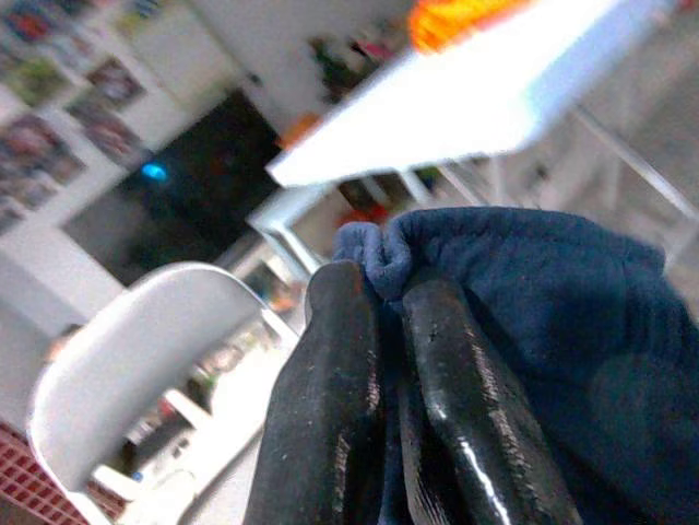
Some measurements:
The distance from the camera to point (342,339) comes out to 6.6 cm.
Going straight from point (170,368) to point (342,339) covers 80.5 cm.
The distance from the camera to point (170,368) is 78.3 cm.
Of point (121,306) and point (628,498), the lower depth value goes to point (628,498).
The camera is separated from point (534,282) by 9.7 cm.
The distance separating point (121,306) and point (534,282) is roughly 86.2 cm.
